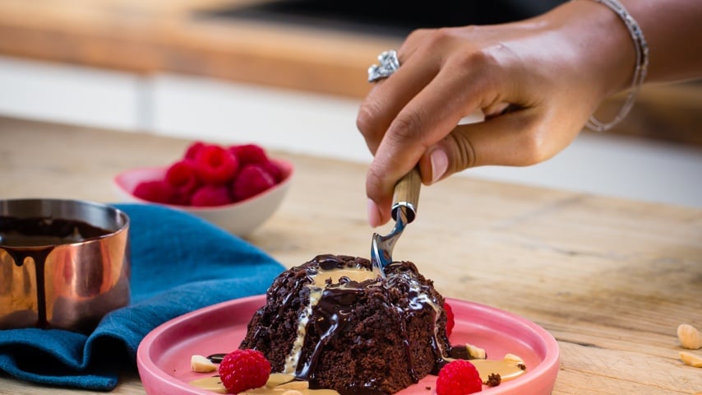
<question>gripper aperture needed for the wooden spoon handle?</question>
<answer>Best guess: 0.5 inches.</answer>
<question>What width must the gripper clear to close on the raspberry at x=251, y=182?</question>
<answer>About 0.7 inches across.</answer>
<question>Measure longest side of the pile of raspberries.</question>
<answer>3.4 inches, roughly.</answer>
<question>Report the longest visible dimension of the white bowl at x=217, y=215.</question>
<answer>Looks like 3.9 inches.</answer>
